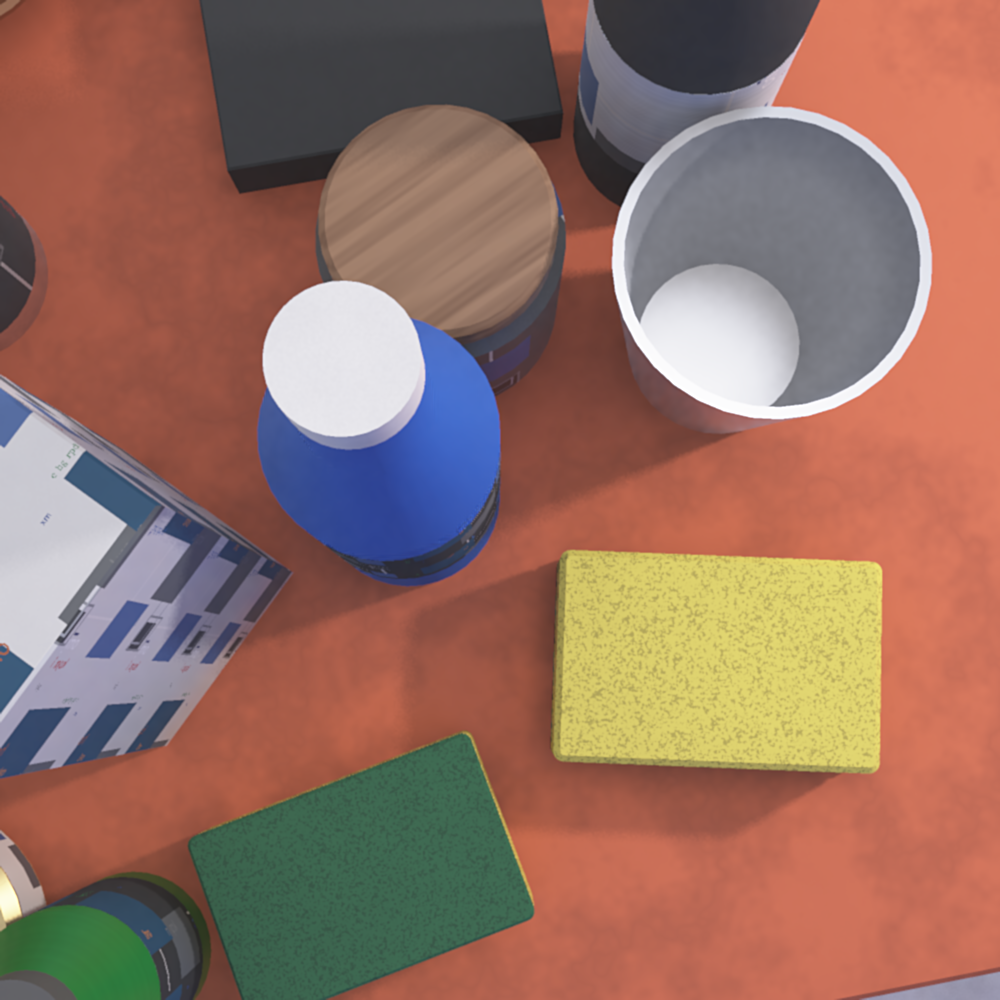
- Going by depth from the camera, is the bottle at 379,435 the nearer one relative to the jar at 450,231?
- yes
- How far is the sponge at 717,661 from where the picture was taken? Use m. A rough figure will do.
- 0.50 m
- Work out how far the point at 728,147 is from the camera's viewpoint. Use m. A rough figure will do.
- 0.45 m
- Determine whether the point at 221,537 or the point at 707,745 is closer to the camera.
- the point at 221,537
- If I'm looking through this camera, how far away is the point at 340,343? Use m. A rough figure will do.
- 0.31 m
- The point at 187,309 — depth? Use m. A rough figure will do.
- 0.54 m
